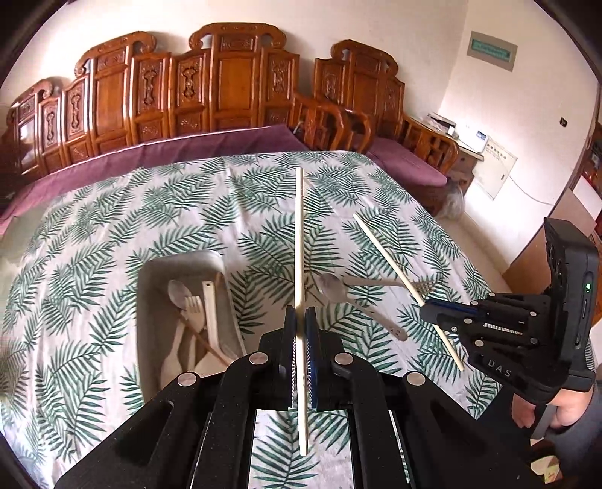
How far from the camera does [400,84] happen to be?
1179 millimetres

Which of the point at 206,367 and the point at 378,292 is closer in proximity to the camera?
the point at 206,367

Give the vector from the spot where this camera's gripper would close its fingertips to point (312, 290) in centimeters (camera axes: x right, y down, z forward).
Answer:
(1.9, 1.6, 21.4)

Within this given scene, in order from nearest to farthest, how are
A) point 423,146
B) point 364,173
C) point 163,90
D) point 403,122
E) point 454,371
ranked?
point 454,371 < point 364,173 < point 163,90 < point 423,146 < point 403,122

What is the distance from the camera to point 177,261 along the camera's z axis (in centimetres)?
28.2

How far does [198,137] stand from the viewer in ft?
3.087

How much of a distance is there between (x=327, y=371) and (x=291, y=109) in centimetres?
134.1

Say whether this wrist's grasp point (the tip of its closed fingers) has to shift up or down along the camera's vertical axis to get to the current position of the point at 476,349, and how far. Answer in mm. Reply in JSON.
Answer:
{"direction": "down", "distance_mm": 29}

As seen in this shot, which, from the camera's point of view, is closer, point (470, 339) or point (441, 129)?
point (470, 339)

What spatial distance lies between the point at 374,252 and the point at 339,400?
38.3cm

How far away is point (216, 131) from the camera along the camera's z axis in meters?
1.024

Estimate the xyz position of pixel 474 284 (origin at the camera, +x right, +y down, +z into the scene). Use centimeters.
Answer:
(39.3, 6.5, 41.3)

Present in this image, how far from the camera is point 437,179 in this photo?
3.456 ft

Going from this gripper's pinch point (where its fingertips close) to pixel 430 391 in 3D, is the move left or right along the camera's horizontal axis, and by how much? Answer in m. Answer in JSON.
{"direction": "right", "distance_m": 0.042}

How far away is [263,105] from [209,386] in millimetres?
1312

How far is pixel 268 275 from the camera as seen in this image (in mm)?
350

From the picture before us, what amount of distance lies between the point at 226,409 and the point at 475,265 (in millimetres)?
1743

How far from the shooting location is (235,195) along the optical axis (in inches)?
18.44

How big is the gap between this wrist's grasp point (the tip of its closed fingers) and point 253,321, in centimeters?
18.3

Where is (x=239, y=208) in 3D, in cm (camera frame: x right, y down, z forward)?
(-12.2, -9.4, 44.2)

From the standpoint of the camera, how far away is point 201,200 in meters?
0.445

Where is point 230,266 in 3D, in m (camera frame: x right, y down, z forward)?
(-0.109, 0.016, 0.348)

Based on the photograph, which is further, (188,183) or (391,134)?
(391,134)

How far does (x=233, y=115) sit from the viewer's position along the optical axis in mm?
1025

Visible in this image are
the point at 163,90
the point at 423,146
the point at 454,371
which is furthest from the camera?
the point at 423,146

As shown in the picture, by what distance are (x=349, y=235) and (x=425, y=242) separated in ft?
0.634

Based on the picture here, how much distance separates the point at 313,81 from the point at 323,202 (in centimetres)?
104.9
